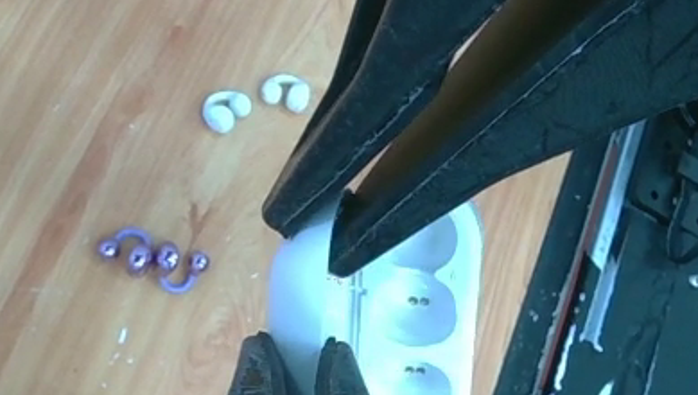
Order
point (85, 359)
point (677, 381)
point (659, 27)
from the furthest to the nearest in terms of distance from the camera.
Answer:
1. point (677, 381)
2. point (85, 359)
3. point (659, 27)

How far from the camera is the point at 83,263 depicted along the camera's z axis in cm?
40.1

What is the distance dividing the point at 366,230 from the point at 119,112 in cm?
33.1

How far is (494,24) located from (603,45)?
0.059 feet

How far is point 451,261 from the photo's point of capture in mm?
151

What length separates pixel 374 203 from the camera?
0.422 feet

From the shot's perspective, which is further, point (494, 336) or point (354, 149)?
point (494, 336)

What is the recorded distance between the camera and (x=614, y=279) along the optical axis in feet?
1.695

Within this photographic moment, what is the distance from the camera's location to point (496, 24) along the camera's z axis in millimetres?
111

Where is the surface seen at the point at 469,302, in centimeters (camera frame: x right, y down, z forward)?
(2.3, 2.1, 15.1)

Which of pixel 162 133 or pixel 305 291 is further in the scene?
pixel 162 133

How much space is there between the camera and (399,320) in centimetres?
15.4

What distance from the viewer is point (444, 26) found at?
10.0 cm

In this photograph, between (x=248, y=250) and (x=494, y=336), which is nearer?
(x=248, y=250)

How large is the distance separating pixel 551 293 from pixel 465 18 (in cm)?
42.8

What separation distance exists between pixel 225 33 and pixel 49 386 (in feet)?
0.737

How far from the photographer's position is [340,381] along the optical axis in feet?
0.378

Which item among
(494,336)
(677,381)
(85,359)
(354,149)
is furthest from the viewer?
(677,381)

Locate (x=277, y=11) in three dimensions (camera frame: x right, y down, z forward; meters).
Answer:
(-0.045, -0.112, 0.481)

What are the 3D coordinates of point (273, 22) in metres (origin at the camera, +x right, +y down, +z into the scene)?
(-0.047, -0.105, 0.479)

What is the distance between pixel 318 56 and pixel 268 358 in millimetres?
375

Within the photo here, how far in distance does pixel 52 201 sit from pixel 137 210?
44mm

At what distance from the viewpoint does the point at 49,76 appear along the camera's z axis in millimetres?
421
